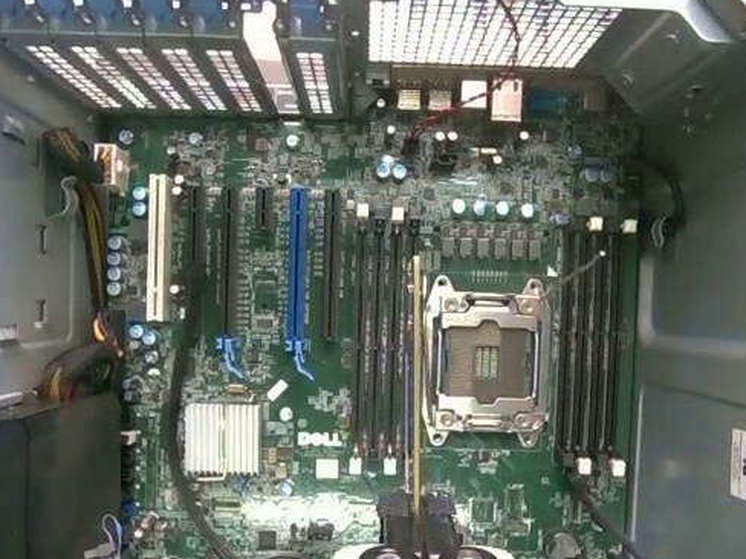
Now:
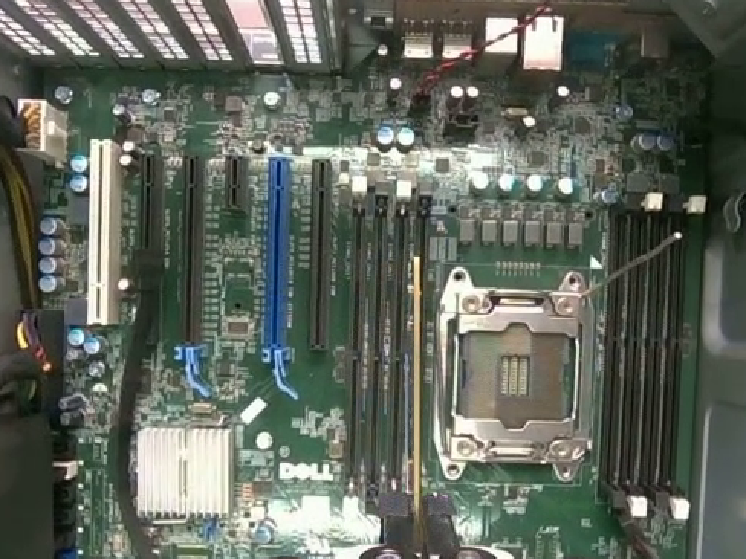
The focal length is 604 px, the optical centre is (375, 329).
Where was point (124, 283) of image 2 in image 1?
[175, 288]
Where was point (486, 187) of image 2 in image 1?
[464, 211]
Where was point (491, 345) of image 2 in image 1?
[468, 338]
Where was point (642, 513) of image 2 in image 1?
[587, 471]
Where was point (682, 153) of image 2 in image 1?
[621, 183]
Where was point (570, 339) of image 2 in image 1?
[531, 333]
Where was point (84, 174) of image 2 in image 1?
[144, 201]
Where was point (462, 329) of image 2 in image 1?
[444, 324]
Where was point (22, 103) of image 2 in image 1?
[97, 146]
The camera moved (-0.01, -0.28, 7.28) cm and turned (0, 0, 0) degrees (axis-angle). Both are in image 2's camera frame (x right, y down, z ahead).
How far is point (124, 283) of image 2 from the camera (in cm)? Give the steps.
Match in image 1: (175, 288)
Lens distortion: small
With the camera's turn undone = (175, 288) rotated by (0, 0, 0) degrees = (175, 288)
Parallax in x = 175 - 124 = 51 px
Pixels from centre = 175 - 375 = -200 px
Depth = (focal length * move right - pixels from centre * move ahead) / parallax = (604 * (-0.01) - (-200) * 7.28) / 51 = (-6.04 - (-1456)) / 51 = 1449.96 / 51 = 28.4 cm
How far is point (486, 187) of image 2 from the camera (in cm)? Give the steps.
Match in image 1: (464, 211)
Lens distortion: small
With the camera's turn undone = (464, 211) rotated by (0, 0, 0) degrees = (464, 211)
Parallax in y = 211 - 187 = 24 px
Pixels from centre = 211 - 329 = -118 px
Depth = (focal length * move down - pixels from centre * move ahead) / parallax = (604 * (-0.28) - (-118) * 7.28) / 24 = (-169.12 - (-859.04)) / 24 = 689.92 / 24 = 28.7 cm
